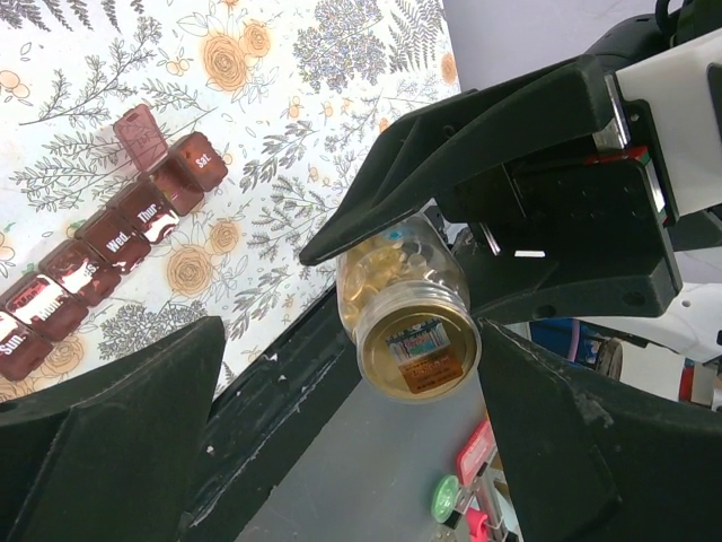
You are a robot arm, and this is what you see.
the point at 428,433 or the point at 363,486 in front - the point at 363,486
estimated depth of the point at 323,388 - 484 millimeters
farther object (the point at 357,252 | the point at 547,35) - the point at 547,35
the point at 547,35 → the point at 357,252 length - 564 millimeters
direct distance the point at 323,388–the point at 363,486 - 174 millimeters
